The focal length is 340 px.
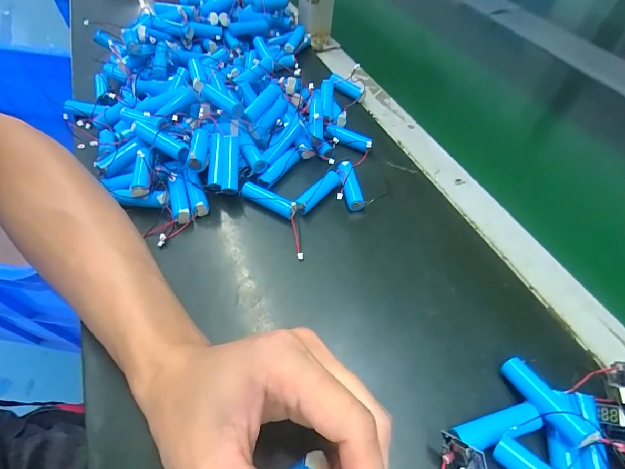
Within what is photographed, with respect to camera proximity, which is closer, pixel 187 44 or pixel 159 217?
pixel 159 217

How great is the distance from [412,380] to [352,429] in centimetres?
10.6

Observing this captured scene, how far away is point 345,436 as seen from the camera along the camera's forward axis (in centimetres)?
12.1

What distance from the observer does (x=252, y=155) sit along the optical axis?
30.4 centimetres

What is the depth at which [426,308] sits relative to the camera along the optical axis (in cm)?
24.2

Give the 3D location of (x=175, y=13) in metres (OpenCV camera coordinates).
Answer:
(-0.166, -0.266, 0.410)

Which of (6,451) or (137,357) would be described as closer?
(137,357)

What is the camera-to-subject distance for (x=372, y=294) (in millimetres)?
250

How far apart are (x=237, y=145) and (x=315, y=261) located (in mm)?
128

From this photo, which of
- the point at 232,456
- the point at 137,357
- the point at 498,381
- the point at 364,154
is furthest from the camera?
the point at 364,154

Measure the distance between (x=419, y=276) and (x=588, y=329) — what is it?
0.120 m

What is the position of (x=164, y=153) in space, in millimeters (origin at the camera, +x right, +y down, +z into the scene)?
(-131, -72, 300)

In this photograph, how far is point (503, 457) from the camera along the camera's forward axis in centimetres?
17.7

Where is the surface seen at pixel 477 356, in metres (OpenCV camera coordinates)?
(0.109, 0.080, 0.224)

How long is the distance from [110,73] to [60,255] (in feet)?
0.921

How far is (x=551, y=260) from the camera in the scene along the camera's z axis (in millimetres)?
270

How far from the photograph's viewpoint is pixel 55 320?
1.695 ft

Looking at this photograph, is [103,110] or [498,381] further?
[103,110]

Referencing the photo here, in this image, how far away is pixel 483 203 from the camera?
12.07 inches

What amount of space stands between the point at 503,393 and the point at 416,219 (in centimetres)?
13.9

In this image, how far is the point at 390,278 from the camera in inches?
10.10

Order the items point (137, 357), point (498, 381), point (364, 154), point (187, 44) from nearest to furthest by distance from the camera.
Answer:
point (137, 357) → point (498, 381) → point (364, 154) → point (187, 44)

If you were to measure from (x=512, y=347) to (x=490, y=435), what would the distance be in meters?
0.065
